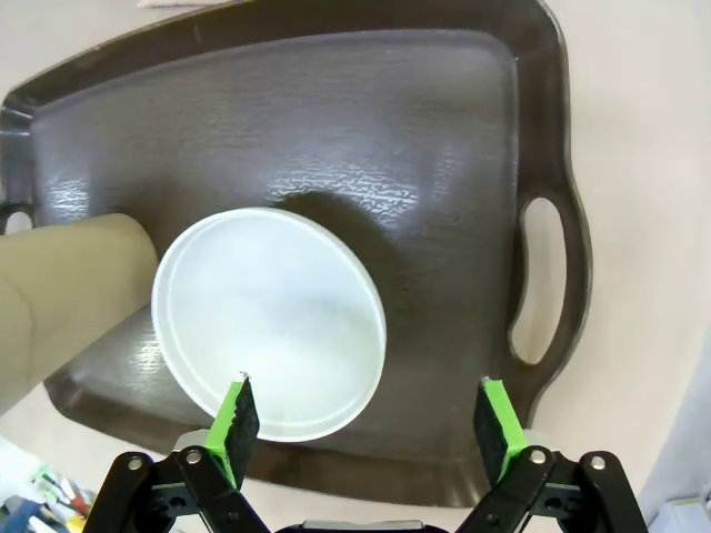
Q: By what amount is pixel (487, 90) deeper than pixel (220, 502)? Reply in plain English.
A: Just about 96 mm.
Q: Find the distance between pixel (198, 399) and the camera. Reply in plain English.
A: Pixel (198, 399) sits about 190 mm away.
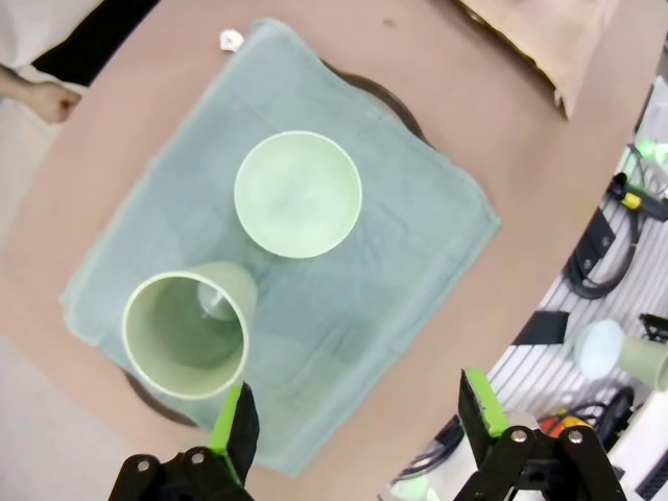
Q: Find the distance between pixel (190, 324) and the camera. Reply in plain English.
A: Pixel (190, 324) sits about 351 mm away.
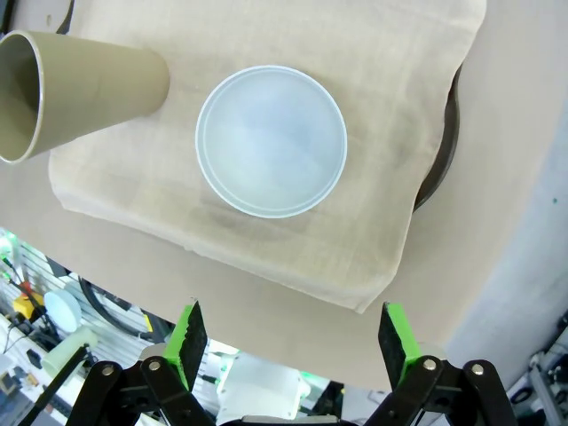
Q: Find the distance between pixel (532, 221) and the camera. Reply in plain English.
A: Pixel (532, 221) sits about 1068 mm away.
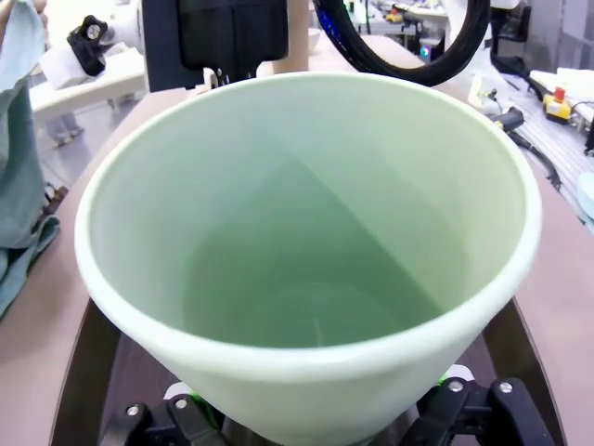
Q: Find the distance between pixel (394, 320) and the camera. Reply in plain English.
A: Pixel (394, 320) sits about 135 mm away.
